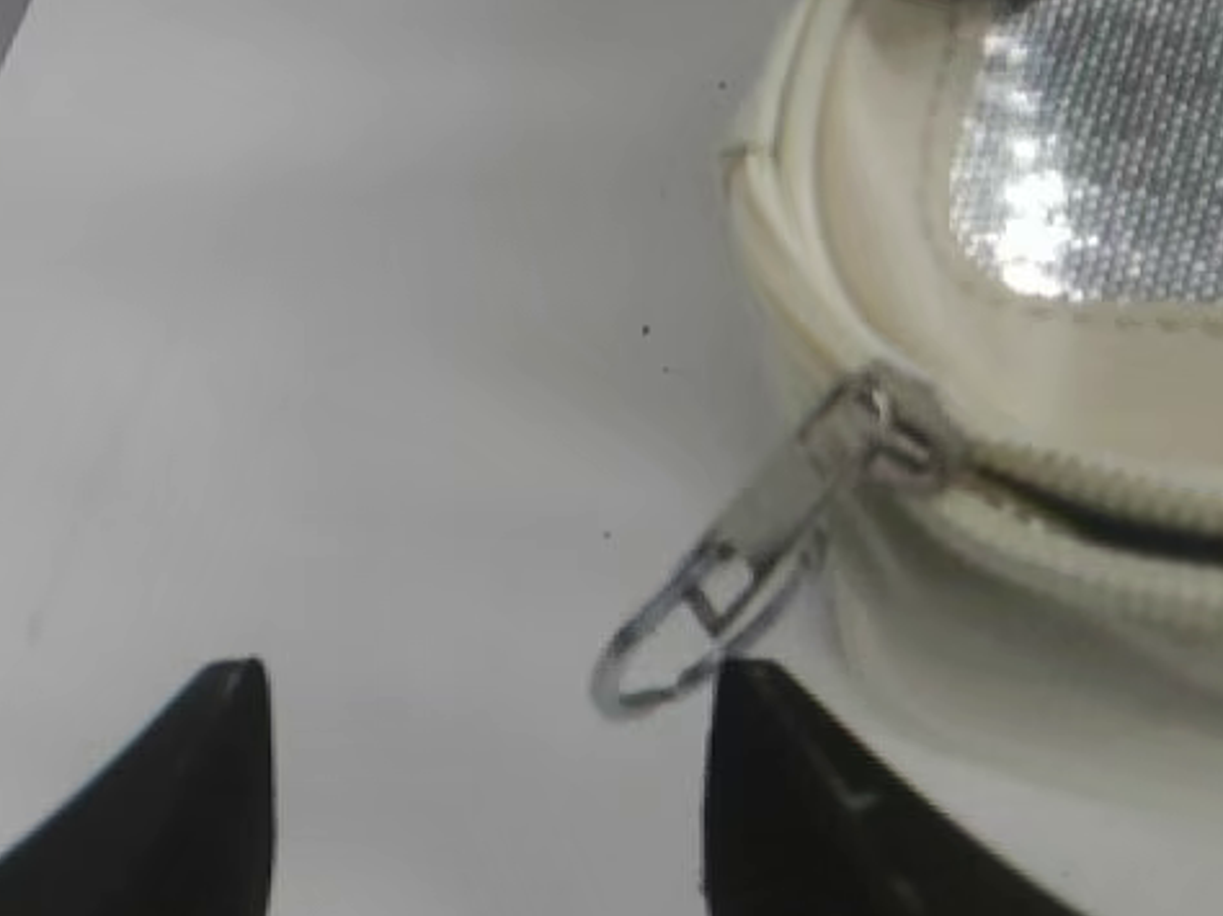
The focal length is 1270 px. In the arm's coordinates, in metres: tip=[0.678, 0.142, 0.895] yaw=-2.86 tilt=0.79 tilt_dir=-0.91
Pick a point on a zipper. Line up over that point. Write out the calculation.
Zipper: at (881, 432)
Spot straight below the gripper: (726, 831)
Offset right in the image ≈ 0.040 m
Offset up in the image ≈ 0.029 m
Image right, in the arm's axes = (cos(yaw), sin(yaw)) = (cos(-2.86), sin(-2.86)) = (-0.961, -0.278)
Image up, in the arm's axes = (-sin(yaw), cos(yaw)) = (0.278, -0.961)
Move = offset right · image right + offset up · image up = 0.040 · (-0.961, -0.278) + 0.029 · (0.278, -0.961) = (-0.030, -0.039) m
New position = tip + move = (0.678, 0.142) + (-0.030, -0.039) = (0.648, 0.103) m
Length of the move = √((-0.030)² + (-0.039)²) = 0.049 m
Lined up before the move (within 0.02 m)? 0.049 ≥ 0.02, so no
